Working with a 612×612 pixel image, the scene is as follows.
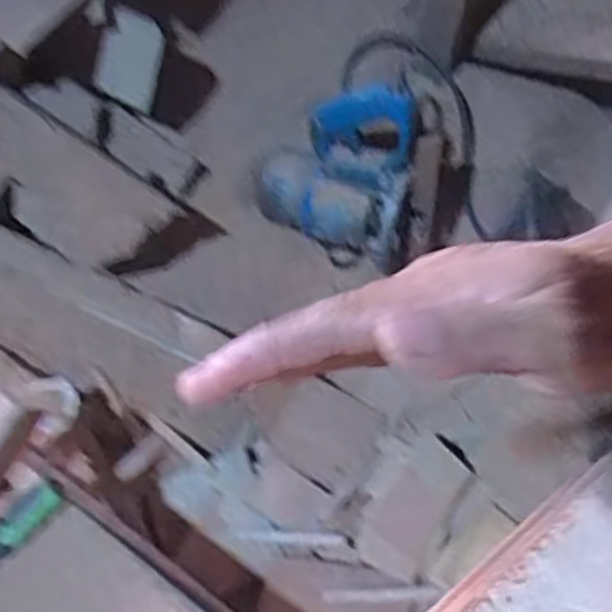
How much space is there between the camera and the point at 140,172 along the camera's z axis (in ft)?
3.379

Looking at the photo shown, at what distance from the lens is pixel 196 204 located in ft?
3.552

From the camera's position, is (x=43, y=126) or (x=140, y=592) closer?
(x=140, y=592)

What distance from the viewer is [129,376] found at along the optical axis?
99.9 centimetres

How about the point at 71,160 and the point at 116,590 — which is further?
the point at 71,160

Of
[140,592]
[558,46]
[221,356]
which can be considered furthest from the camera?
[558,46]

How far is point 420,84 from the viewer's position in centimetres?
111.0

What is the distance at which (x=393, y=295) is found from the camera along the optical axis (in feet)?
0.951

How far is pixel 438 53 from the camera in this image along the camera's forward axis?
1162 mm

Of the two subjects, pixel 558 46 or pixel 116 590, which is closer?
pixel 116 590

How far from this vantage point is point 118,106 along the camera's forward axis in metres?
1.029

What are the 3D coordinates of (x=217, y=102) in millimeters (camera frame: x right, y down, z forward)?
(-126, -290, 1149)

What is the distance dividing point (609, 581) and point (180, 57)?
956 mm

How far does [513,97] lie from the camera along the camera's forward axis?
1088mm

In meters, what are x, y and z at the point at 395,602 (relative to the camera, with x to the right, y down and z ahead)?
(0.105, 0.332, 0.996)

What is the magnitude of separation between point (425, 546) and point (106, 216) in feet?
1.746

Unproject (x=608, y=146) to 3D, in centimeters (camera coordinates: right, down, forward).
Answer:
(43.1, -22.7, 113.2)

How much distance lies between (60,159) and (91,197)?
8.8 cm

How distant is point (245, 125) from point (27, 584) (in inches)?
24.85

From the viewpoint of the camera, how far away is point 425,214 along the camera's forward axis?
1.036 m

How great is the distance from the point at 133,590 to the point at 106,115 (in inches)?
21.55

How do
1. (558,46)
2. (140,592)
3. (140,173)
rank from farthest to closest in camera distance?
1. (140,173)
2. (558,46)
3. (140,592)

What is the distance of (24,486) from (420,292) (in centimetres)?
62.0
